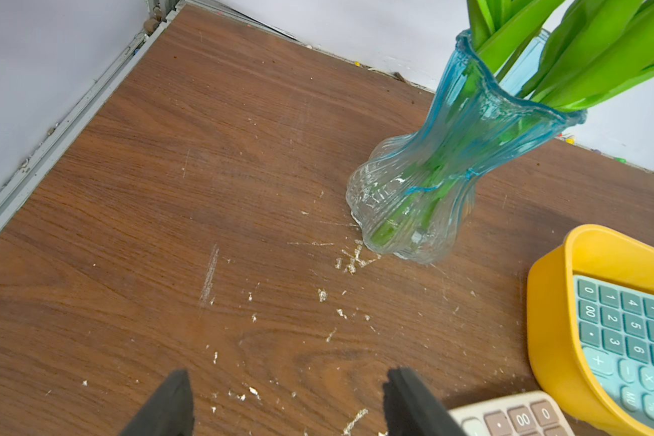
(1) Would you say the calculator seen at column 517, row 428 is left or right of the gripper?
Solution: right
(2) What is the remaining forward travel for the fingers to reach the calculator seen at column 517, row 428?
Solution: 9.7 centimeters
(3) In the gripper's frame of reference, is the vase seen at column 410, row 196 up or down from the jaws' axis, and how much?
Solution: 3.8 centimeters down
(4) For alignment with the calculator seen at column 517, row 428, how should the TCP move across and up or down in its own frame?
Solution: 18.4 centimeters to the right and 18.5 centimeters down
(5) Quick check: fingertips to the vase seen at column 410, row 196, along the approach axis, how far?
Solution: 18.6 centimeters
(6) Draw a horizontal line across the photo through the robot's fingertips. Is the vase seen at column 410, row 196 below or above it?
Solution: above
